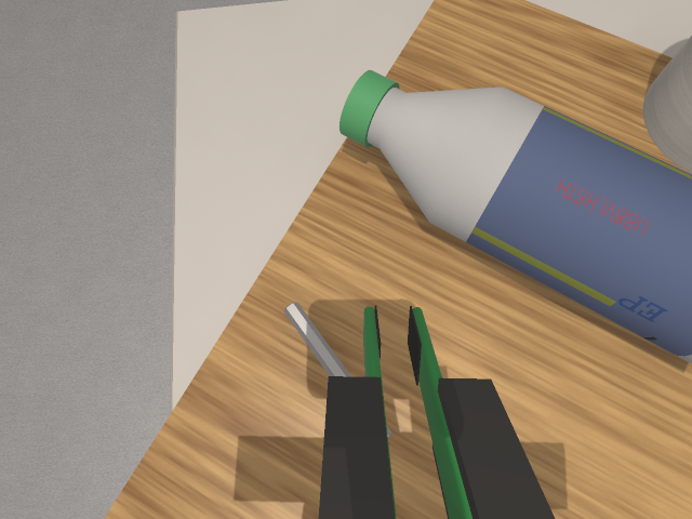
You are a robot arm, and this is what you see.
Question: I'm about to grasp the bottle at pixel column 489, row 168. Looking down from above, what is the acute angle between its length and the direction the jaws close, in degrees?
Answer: 31

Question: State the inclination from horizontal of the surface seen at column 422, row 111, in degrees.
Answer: 28

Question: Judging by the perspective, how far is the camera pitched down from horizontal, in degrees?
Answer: 72

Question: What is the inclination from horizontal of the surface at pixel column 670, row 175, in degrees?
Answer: 26

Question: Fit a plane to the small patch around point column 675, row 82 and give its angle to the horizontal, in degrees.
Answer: 89

